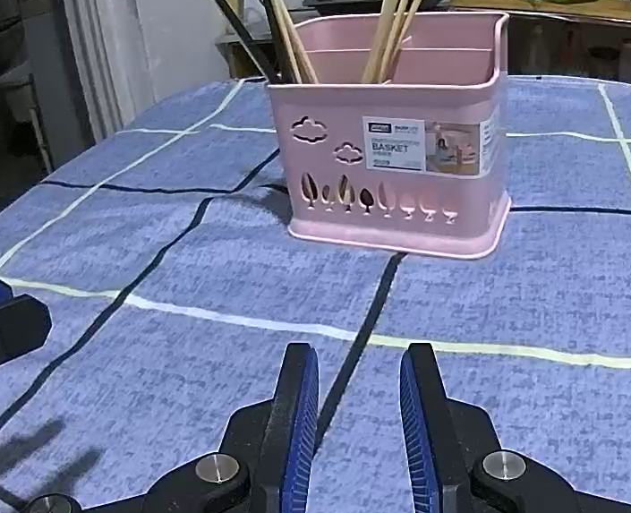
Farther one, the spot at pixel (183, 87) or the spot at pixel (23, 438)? That's the spot at pixel (183, 87).
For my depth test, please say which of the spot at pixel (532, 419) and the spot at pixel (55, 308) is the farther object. The spot at pixel (55, 308), I'd say.
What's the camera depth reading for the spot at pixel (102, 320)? Maybe 12.9 inches.
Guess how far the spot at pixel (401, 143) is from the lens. 12.5 inches or so.
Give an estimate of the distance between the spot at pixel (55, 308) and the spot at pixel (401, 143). Looks like 9.9 inches.
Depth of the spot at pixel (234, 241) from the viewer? It's roughly 14.9 inches from the lens.
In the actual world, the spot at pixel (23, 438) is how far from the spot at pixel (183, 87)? They're about 50.5 inches apart.
